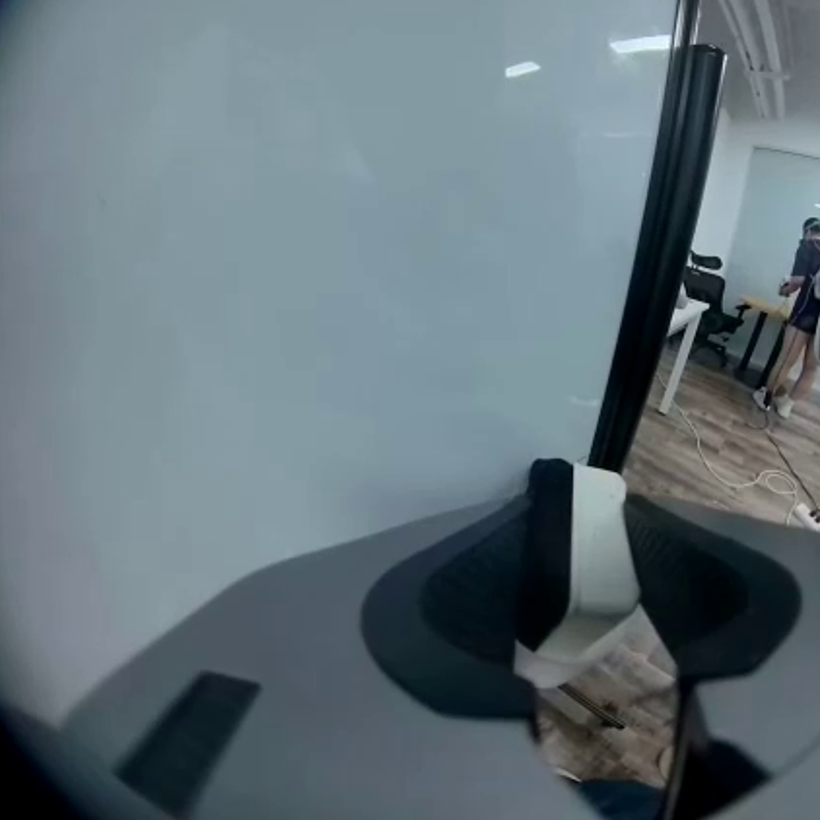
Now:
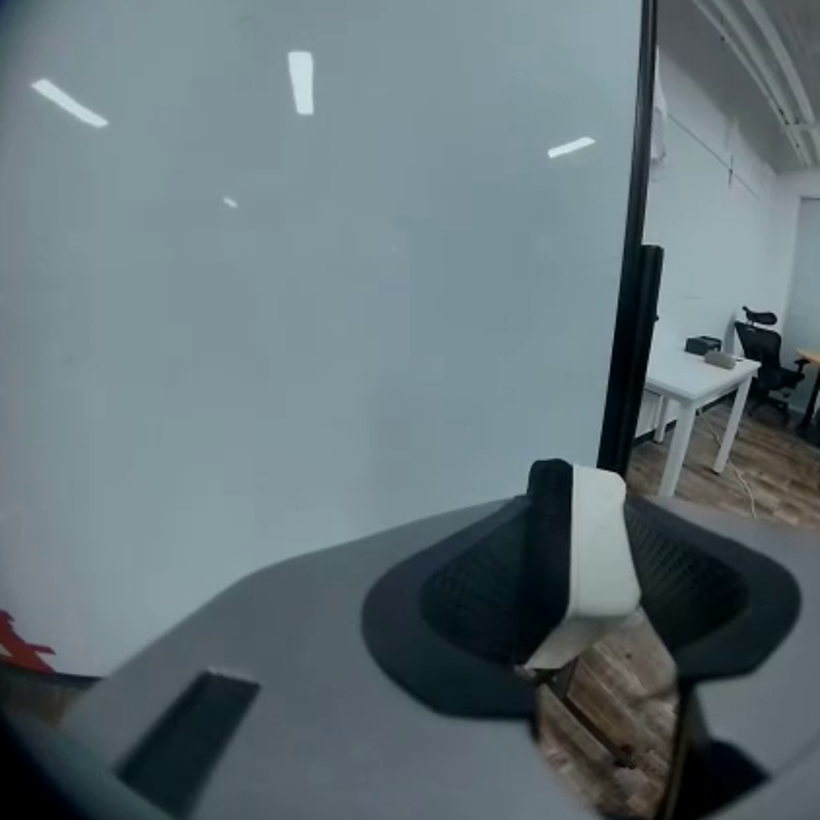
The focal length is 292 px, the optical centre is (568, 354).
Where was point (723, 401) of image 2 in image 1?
[670, 341]
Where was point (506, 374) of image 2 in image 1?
[422, 173]
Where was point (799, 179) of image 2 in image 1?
[754, 129]
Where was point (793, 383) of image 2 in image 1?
[733, 328]
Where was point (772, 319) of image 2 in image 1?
[717, 263]
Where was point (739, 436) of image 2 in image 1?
[683, 377]
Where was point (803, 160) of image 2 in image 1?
[761, 109]
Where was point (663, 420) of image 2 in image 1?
hidden
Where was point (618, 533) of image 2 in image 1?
on the gripper
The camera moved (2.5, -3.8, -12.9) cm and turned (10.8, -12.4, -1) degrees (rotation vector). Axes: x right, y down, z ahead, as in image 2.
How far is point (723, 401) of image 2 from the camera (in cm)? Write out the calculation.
Match in image 1: (670, 341)
Lens distortion: too large to triangulate
Depth by eye ≈ 278.4 cm
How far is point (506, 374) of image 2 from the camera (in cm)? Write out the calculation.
Match in image 1: (422, 173)
Lens distortion: too large to triangulate
Depth by eye ≈ 18.7 cm
